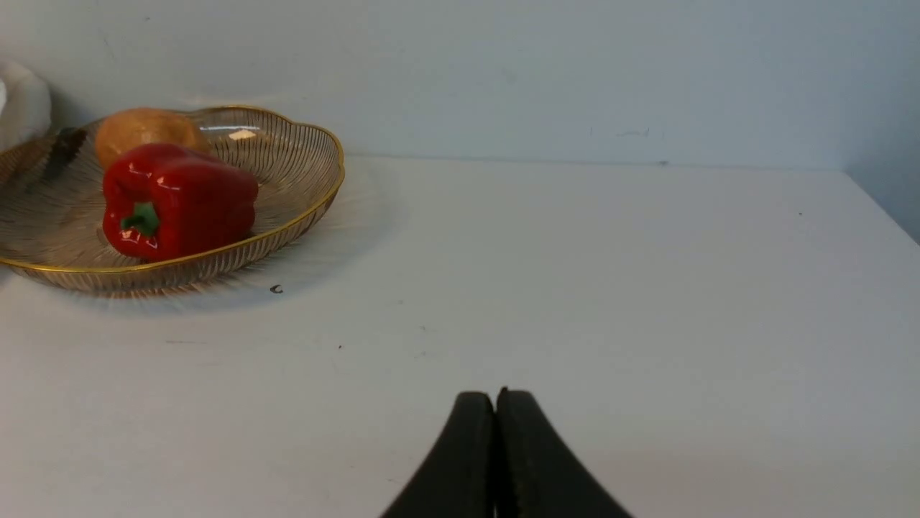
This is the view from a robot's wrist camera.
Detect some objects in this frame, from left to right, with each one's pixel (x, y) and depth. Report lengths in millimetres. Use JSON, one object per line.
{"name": "white round object", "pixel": [25, 101], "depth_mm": 472}
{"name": "gold wire basket", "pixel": [52, 202], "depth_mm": 450}
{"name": "orange-brown round vegetable", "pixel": [122, 132], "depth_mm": 449}
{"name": "red bell pepper", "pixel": [164, 201], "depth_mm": 363}

